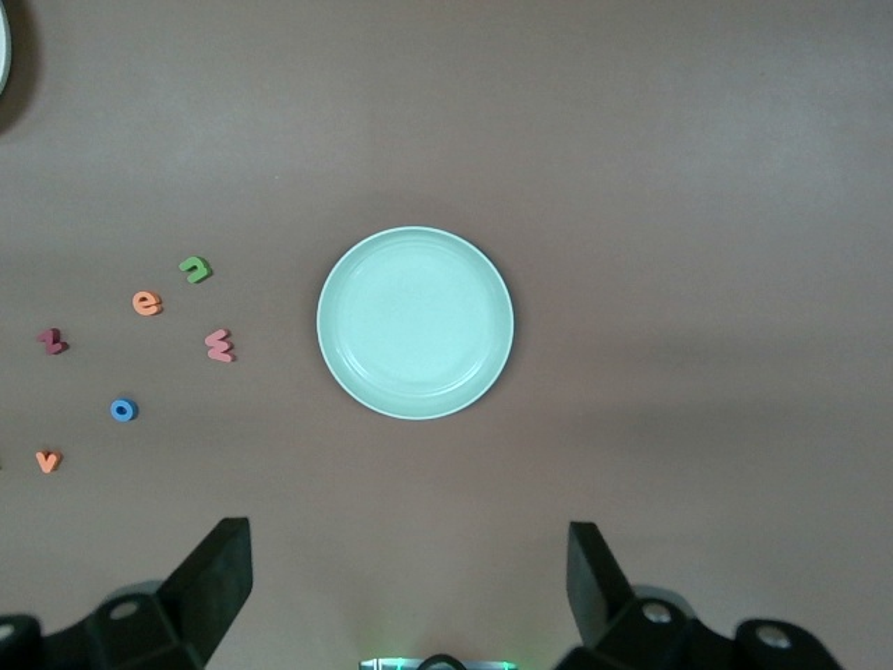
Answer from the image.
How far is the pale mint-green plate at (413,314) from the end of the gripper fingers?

41 cm

